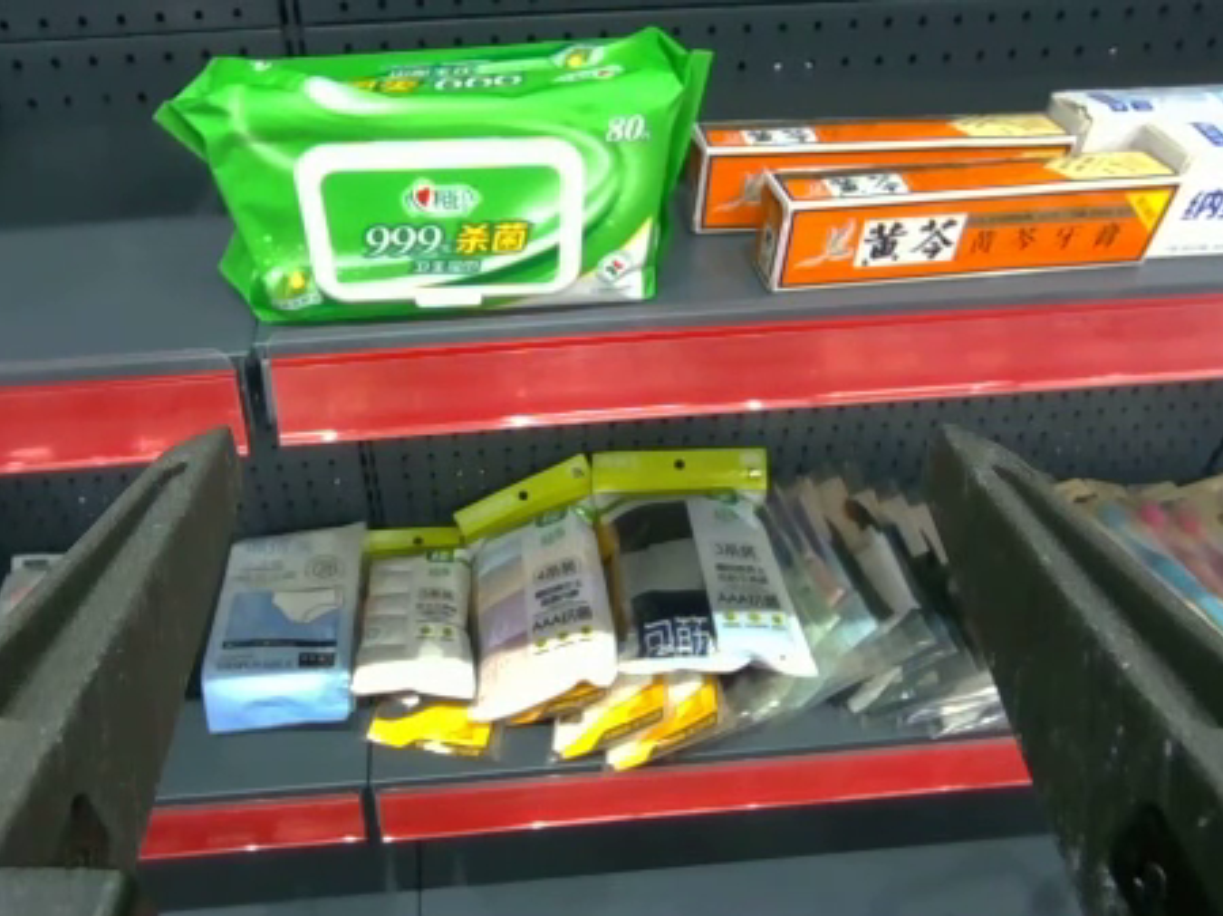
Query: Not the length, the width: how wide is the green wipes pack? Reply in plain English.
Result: Around 0.106 m, I'd say.
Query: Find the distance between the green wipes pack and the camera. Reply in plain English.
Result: 0.350 m.
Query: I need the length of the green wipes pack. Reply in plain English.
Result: That's around 0.183 m.
